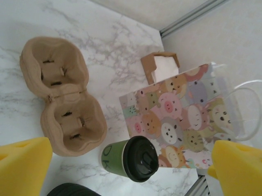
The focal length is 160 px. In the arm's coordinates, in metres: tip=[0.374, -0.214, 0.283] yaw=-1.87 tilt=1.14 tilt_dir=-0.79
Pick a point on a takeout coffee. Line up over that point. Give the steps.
Takeout coffee: pixel (130, 158)
Spot straight below the gripper: (19, 157)
Offset right in the picture ~ 0.154 m
Offset up in the picture ~ 0.003 m
Picture right, in the arm's axes = (cos(yaw), sin(yaw)) = (cos(-1.87), sin(-1.87)) = (-0.295, -0.956)
Picture up, in the arm's axes = (-sin(yaw), cos(yaw)) = (0.956, -0.295)
Move = offset right * picture right + offset up * picture up = 0.154 * (-0.295, -0.956) + 0.003 * (0.956, -0.295) = (-0.043, -0.148) m
Target = tip + move = (0.374, -0.214) + (-0.043, -0.148) = (0.331, -0.362) m
Distance to move = sqrt((-0.043)**2 + (-0.148)**2) = 0.154 m
Lined up to begin with (within 0.02 m)? 0.154 >= 0.02, so no
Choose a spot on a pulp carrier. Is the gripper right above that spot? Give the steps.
Pulp carrier: pixel (61, 96)
Spot straight below the gripper: (19, 157)
Offset right in the picture ~ 0.021 m
Offset up in the picture ~ 0.098 m
Picture right, in the arm's axes = (cos(yaw), sin(yaw)) = (cos(-1.87), sin(-1.87)) = (-0.295, -0.956)
Picture up, in the arm's axes = (-sin(yaw), cos(yaw)) = (0.956, -0.295)
Move = offset right * picture right + offset up * picture up = 0.021 * (-0.295, -0.956) + 0.098 * (0.956, -0.295) = (0.087, -0.049) m
Target = tip + move = (0.374, -0.214) + (0.087, -0.049) = (0.461, -0.263) m
Distance to move = sqrt(0.087**2 + (-0.049)**2) = 0.100 m
Lined up (within 0.02 m)? 0.100 >= 0.02, so no
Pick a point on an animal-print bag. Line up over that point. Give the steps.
Animal-print bag: pixel (184, 118)
Spot straight below the gripper: (19, 157)
Offset right in the picture ~ 0.240 m
Offset up in the picture ~ 0.084 m
Picture right, in the arm's axes = (cos(yaw), sin(yaw)) = (cos(-1.87), sin(-1.87)) = (-0.295, -0.956)
Picture up, in the arm's axes = (-sin(yaw), cos(yaw)) = (0.956, -0.295)
Move = offset right * picture right + offset up * picture up = 0.240 * (-0.295, -0.956) + 0.084 * (0.956, -0.295) = (0.010, -0.254) m
Target = tip + move = (0.374, -0.214) + (0.010, -0.254) = (0.384, -0.468) m
Distance to move = sqrt(0.010**2 + (-0.254)**2) = 0.254 m
Lined up to begin with (within 0.02 m)? 0.254 >= 0.02, so no
